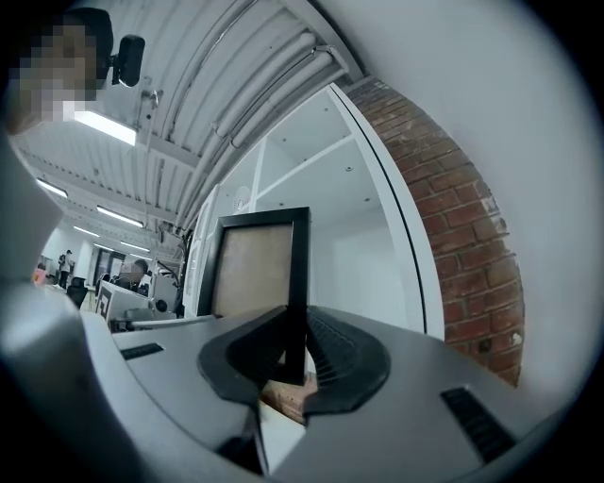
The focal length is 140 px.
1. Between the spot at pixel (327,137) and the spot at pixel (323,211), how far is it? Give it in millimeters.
310
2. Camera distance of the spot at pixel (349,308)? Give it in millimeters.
355
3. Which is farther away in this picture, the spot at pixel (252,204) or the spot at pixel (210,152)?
spot at pixel (210,152)
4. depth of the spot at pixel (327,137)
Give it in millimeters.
459
